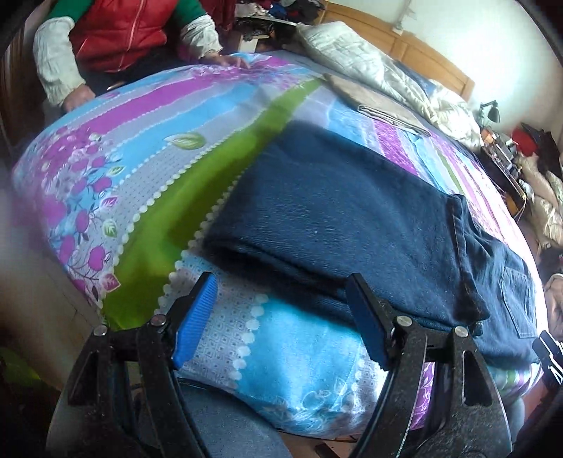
<question>Between the spot at (x=157, y=286) and the spot at (x=202, y=132), what's closest to the camera?</question>
<answer>spot at (x=157, y=286)</answer>
<question>Between the spot at (x=429, y=225) and the spot at (x=146, y=208), what's closest to the camera?</question>
<answer>spot at (x=146, y=208)</answer>
<question>Between the spot at (x=376, y=178) and the spot at (x=233, y=212), what's closest to the camera?</question>
<answer>spot at (x=233, y=212)</answer>
<question>distance from camera to the spot at (x=354, y=54) (m)? Leave out the unit.</question>
<answer>0.933</answer>
